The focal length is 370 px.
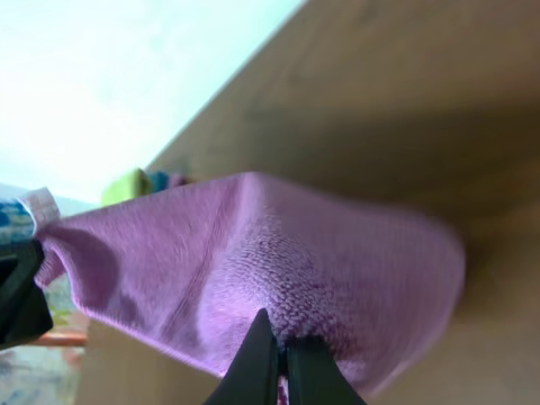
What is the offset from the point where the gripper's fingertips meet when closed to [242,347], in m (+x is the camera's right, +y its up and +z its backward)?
(-0.007, 0.006, 0.024)

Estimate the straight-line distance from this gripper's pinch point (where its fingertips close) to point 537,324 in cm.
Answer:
15.3

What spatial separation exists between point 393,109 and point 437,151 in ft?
0.187

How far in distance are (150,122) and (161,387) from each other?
50.0 centimetres

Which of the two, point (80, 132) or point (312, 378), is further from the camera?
point (80, 132)

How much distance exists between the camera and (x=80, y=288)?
212mm

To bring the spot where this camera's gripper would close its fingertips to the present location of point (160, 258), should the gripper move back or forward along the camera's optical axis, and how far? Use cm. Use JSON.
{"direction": "forward", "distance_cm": 10.8}

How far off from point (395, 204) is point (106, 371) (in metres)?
0.718

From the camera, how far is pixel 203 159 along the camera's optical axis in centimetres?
57.4

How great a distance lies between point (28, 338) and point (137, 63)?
48.5 cm

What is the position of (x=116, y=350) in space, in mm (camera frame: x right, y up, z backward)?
(-297, -287, -710)

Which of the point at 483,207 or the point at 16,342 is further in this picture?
the point at 16,342

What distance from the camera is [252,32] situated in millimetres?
519

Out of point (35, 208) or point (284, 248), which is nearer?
point (284, 248)

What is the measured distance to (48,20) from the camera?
0.558 metres

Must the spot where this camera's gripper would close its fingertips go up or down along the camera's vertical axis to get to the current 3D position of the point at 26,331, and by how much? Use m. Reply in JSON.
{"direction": "down", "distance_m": 0.055}

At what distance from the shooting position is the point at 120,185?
0.602m

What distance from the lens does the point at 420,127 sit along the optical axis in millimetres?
255

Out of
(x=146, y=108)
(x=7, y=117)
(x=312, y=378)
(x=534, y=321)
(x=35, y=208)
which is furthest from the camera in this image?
(x=7, y=117)

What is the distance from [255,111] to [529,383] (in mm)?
384

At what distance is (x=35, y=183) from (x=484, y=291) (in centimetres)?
124.7

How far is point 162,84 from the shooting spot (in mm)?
648

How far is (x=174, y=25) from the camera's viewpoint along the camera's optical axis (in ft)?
1.740

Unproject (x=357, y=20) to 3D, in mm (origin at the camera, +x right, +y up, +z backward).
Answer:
(83, 173, -342)

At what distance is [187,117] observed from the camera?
28.52 inches

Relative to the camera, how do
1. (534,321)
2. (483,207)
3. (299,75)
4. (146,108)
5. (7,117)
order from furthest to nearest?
1. (7,117)
2. (146,108)
3. (299,75)
4. (483,207)
5. (534,321)

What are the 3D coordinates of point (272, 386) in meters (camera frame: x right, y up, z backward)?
(0.001, -0.032, -0.063)
